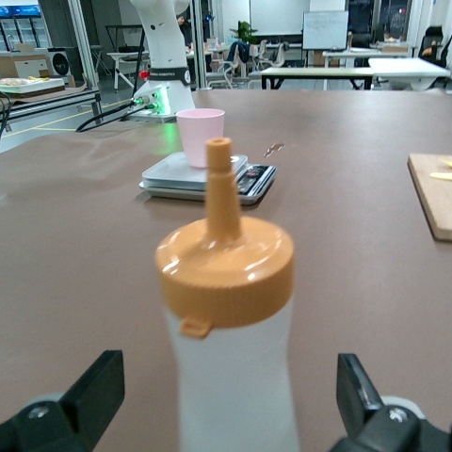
Someone ordered these by distance from the lens, farthest first: the pink cup, then the bottle at pixel column 224, row 266. Is that wrong or correct?
correct
Compared with the pink cup, does the bottle at pixel column 224, row 266 need the focus ring turned more toward minimum focus?
yes
Splitting the photo into two halves along a vertical line through the gripper, is the pink cup found in the left or right part?
left
